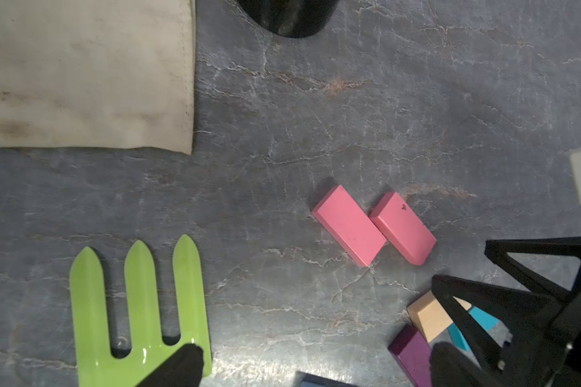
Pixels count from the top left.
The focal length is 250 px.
Question: Right or left: which way to slide the gripper toward the green garden fork at pixel <139, 323>?
Answer: Left

Question: Distance the end effector must still advance to draw even with the green garden fork at pixel <139, 323>?
Answer: Around 4.5 cm

